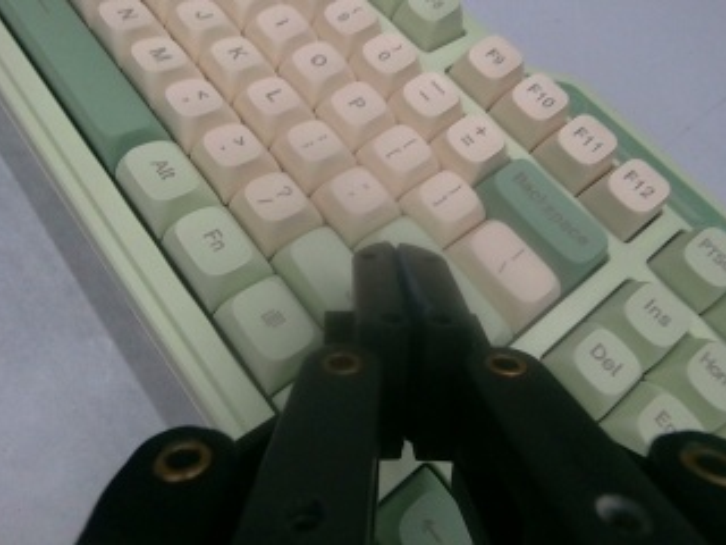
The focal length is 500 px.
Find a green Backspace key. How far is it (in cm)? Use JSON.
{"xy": [541, 214], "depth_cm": 12.9}
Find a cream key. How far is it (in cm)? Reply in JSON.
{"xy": [502, 264], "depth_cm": 12.2}
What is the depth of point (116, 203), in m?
0.121
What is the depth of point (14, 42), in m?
0.139
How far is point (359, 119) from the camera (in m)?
0.137
